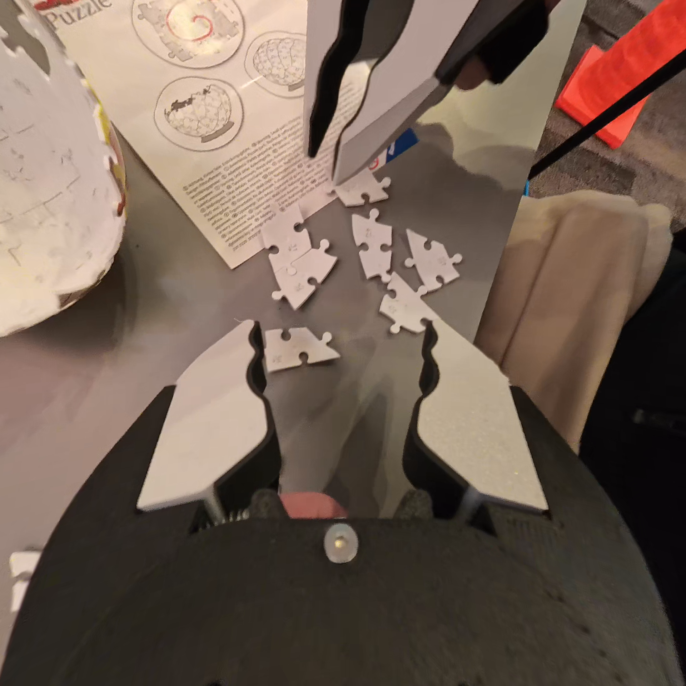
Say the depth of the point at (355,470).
16.2 centimeters
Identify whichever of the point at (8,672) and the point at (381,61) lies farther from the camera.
The point at (381,61)
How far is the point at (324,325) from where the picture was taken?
16.9 centimeters
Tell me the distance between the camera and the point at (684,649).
10.5 centimeters
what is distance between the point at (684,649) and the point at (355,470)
13.7 centimeters
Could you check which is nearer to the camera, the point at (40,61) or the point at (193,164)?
The point at (40,61)
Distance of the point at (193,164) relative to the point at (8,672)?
20.2 centimeters
